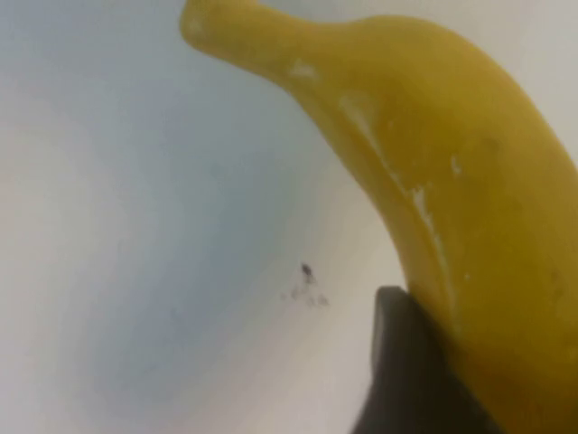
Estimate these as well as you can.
Let me know the depth of pixel (59, 380). Answer in a sentence.
The range from the camera to pixel (59, 380) is 17.1 cm.
Which is closer to the camera if you compare pixel (249, 223) and pixel (405, 306)? Answer in a sentence.
For pixel (249, 223) versus pixel (405, 306), closer to the camera is pixel (405, 306).
What's the straight distance from pixel (354, 200) over to pixel (63, 409)? Answer in a sentence.
Measured point to point, pixel (354, 200) and pixel (63, 409) are 11.3 cm apart.
How far is pixel (405, 306) located from pixel (249, 223)? Tell me briefly.
Straight-line distance, pixel (405, 306) to pixel (249, 223): 7.7 cm.
For my depth test, please say which of pixel (383, 328) and pixel (354, 200) is the farther object. Answer in a sentence.
Between pixel (383, 328) and pixel (354, 200), the greater distance from the camera belongs to pixel (354, 200).
